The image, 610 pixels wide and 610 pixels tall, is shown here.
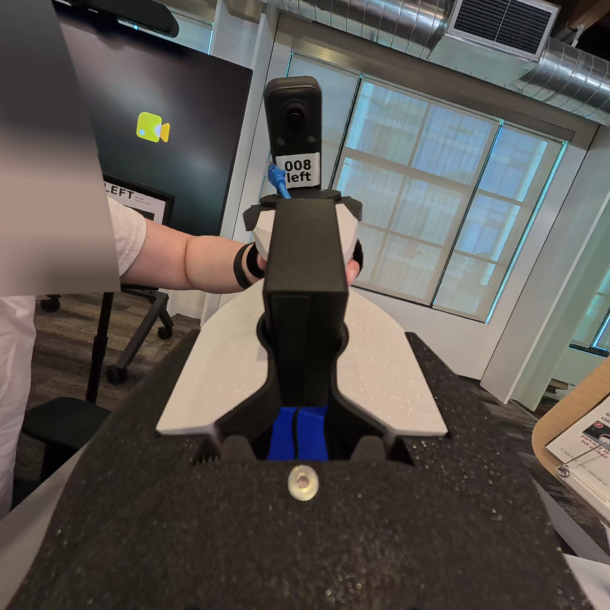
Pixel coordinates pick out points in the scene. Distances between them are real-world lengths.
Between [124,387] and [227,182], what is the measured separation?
4.341 ft

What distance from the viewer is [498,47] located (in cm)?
174.4

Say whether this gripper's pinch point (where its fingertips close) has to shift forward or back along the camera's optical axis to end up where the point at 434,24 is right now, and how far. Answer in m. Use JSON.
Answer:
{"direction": "forward", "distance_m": 1.649}

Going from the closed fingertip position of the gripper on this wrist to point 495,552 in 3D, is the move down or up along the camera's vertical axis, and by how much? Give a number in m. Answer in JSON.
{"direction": "down", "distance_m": 0.050}

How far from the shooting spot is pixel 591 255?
2628mm

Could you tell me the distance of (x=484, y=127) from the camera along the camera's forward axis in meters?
2.678

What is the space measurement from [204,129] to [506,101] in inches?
115.59

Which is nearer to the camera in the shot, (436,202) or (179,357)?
(179,357)

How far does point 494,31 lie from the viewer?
1.721 meters

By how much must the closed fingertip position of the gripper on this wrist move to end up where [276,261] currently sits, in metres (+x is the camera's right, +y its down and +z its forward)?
(-0.008, -0.003, -0.064)

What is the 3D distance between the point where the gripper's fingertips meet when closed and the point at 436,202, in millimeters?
3276

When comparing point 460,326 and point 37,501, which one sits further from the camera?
point 460,326

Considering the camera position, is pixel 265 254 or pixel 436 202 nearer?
pixel 265 254

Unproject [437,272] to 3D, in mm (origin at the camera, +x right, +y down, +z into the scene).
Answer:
(1556, -383, 3009)

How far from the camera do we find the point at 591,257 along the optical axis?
103.65 inches

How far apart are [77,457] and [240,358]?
0.383 m

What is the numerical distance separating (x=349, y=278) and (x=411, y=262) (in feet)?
10.045

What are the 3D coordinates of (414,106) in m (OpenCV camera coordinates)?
(1.125, -2.042, 2.630)

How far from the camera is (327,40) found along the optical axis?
2355 millimetres

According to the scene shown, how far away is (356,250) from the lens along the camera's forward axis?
23.8 cm

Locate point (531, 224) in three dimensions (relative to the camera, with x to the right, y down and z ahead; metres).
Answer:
(2.505, -0.892, 2.836)

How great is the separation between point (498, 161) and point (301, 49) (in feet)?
7.608

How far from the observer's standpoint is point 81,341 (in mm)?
1791

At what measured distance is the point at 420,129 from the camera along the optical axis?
268.1cm

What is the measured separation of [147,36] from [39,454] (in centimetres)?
202.6

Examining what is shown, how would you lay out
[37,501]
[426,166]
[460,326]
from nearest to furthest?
[37,501] < [426,166] < [460,326]

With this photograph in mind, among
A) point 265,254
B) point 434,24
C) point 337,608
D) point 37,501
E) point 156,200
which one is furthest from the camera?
point 434,24
